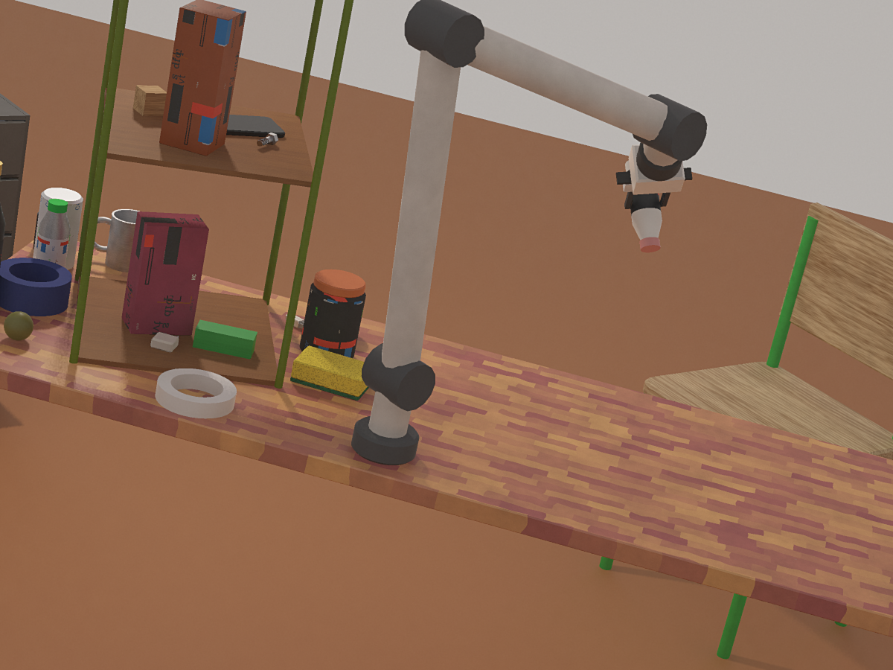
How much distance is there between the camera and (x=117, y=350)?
2.96 meters

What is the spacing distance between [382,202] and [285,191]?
10.923ft

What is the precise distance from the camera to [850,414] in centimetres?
438.0

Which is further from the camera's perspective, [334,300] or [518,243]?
[518,243]

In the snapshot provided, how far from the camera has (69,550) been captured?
409.5 cm

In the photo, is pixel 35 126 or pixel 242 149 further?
pixel 35 126

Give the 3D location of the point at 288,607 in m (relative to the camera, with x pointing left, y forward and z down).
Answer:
(0.320, 4.062, 0.551)

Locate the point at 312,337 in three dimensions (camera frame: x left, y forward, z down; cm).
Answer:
(20.5, 307.8, 0.4)

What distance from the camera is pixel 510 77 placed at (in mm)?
2623

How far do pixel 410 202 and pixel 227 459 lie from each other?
2.05m

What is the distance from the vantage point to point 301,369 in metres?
2.99

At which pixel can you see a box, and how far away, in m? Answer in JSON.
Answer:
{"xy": [202, 77], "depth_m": 2.830}

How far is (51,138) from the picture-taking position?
6440 mm

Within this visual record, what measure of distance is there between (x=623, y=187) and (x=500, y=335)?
2.73m

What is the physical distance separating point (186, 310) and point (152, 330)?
0.06 m

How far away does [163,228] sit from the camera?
2.97 meters

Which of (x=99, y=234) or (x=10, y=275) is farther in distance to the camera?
(x=99, y=234)

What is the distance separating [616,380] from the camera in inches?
217.23
